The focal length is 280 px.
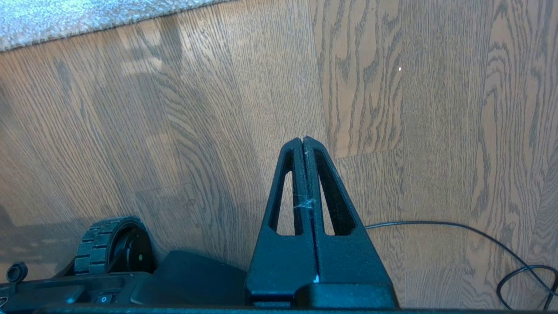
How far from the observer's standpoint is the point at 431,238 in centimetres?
55.6

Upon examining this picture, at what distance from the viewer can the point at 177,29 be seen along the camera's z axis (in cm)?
40.3

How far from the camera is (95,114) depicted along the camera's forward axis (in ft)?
1.506

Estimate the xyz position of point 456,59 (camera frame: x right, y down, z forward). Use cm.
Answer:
(26.5, -15.1, 41.7)

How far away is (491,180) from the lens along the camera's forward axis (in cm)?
50.5

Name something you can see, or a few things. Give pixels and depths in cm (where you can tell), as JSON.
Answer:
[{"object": "ribbed black wheel", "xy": [110, 244], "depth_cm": 45.4}, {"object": "floor", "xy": [209, 108], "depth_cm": 45.2}, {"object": "thin black cable", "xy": [480, 233]}]

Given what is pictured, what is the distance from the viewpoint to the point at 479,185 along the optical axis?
1.662 feet

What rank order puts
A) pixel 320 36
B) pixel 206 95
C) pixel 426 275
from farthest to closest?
pixel 426 275 > pixel 206 95 > pixel 320 36

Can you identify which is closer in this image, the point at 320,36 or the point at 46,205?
the point at 320,36

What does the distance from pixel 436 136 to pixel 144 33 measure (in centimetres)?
48.5

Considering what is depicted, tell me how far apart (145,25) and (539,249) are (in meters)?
0.835

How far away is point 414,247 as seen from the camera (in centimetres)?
56.5

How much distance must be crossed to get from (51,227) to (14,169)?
132 mm

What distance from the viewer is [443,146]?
474 millimetres

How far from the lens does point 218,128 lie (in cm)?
46.6

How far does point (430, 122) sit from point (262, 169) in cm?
29.0

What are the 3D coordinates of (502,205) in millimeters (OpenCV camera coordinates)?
(422, 86, 529)

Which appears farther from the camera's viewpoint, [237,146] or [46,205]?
[46,205]
